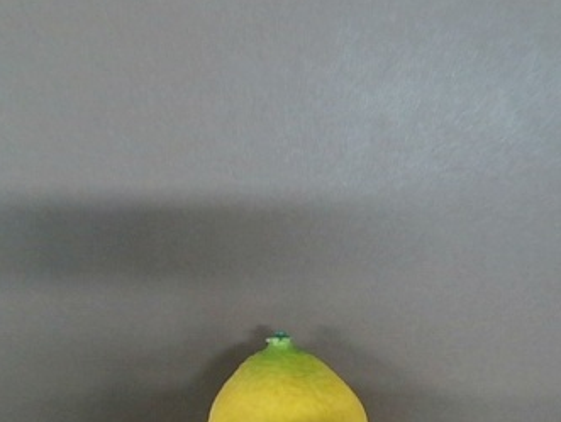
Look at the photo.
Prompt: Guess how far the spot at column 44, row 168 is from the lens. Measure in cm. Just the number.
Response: 25.4

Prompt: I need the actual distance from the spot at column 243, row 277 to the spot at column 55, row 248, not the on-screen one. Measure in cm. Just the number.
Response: 7.2

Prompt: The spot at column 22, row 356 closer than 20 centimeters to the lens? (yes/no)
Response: no

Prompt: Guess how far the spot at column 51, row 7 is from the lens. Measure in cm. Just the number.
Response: 24.9

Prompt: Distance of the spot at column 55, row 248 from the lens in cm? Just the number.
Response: 25.5

